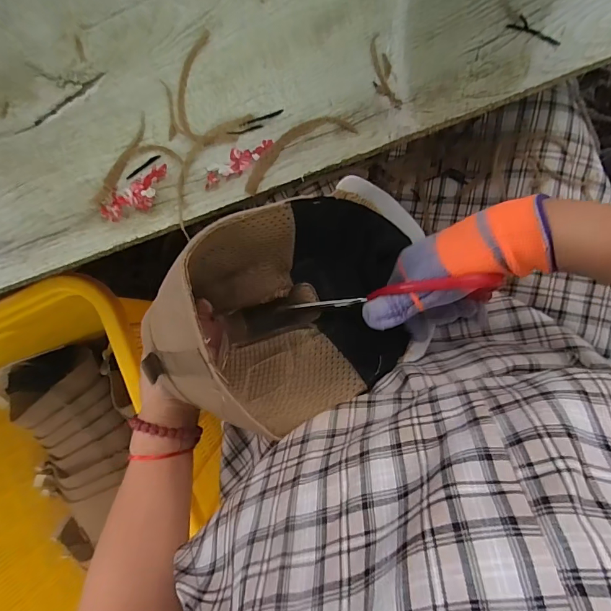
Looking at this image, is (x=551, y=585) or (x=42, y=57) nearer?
(x=551, y=585)

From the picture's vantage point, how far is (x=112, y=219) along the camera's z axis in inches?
13.98

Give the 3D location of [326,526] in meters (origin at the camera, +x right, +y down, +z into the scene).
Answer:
(0.009, 0.101, 0.181)

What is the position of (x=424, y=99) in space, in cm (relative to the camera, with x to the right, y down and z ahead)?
(9.5, -16.5, 31.7)

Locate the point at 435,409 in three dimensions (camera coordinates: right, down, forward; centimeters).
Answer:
(7.1, 5.7, 21.6)

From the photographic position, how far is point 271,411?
314 mm

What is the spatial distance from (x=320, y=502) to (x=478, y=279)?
0.181 meters

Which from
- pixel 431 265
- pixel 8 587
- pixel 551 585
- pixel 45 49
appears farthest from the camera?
pixel 8 587

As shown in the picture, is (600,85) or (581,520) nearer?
(581,520)

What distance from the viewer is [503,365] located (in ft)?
0.915

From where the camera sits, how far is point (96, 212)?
356mm

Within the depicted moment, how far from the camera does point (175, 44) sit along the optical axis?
34.2cm

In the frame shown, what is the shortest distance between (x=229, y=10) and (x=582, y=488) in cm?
40.6

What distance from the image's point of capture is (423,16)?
315mm

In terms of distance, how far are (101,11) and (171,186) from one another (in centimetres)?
16.8

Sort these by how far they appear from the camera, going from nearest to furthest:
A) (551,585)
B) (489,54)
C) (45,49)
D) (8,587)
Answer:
(551,585), (489,54), (45,49), (8,587)

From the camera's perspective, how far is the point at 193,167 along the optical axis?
34.2 cm

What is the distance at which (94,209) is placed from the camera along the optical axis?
35.6 centimetres

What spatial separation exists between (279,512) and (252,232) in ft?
0.602

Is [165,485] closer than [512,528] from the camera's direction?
No

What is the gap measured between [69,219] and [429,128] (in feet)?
1.059

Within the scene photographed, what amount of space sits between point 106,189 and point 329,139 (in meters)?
0.201

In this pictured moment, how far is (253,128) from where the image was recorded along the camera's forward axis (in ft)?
1.107
